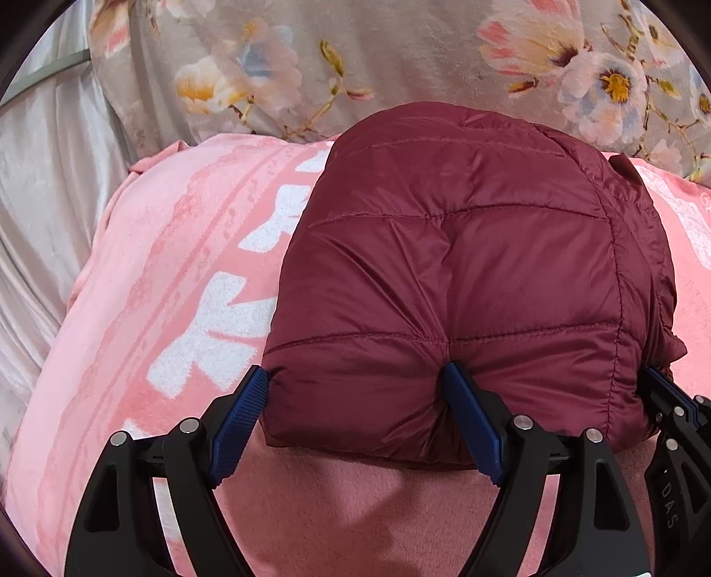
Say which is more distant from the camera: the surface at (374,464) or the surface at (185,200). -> surface at (185,200)
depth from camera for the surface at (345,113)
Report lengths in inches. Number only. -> 15.4
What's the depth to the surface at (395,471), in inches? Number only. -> 4.3
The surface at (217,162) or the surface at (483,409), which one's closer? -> surface at (483,409)
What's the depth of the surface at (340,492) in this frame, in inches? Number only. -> 4.2
